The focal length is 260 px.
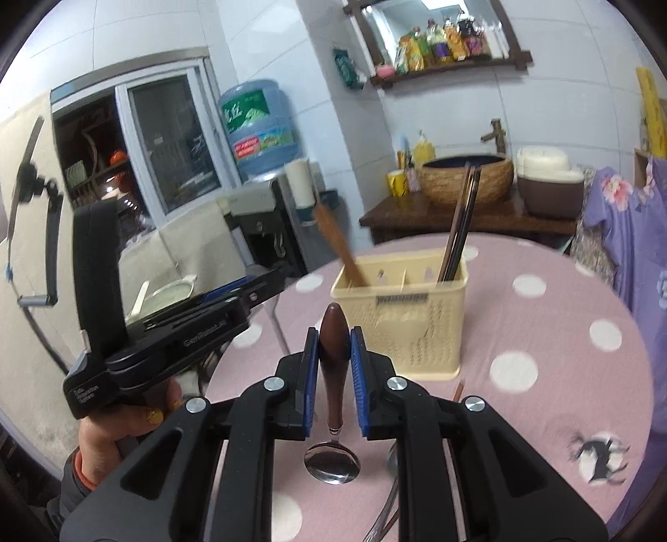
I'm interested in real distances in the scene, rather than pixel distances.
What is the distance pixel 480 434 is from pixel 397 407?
28mm

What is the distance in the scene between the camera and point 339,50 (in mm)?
786

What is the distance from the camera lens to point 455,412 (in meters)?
0.066

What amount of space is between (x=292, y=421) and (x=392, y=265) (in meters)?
0.262

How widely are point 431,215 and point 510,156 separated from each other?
1.827ft

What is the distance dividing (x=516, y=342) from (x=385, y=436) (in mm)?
342

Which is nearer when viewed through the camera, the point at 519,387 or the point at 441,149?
the point at 519,387

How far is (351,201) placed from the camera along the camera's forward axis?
103.0 centimetres

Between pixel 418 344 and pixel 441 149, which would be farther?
pixel 441 149

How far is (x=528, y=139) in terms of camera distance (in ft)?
2.477

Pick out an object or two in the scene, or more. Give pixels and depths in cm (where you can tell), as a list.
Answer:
- brown chopstick [459,390]: 26.7 cm
- metal spoon [334,359]: 11.5 cm
- cream perforated utensil holder [413,329]: 26.4 cm
- pink dotted table [555,334]

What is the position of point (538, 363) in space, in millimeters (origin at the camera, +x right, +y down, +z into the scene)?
(276, 127, 245)

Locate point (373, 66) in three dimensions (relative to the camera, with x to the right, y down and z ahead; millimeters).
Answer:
(192, -992, 948)

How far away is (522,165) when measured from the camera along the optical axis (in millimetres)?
529

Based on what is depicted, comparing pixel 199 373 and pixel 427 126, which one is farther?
pixel 427 126

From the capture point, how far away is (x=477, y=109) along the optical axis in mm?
825

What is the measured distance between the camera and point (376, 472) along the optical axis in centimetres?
21.2

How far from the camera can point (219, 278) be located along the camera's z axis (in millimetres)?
1059
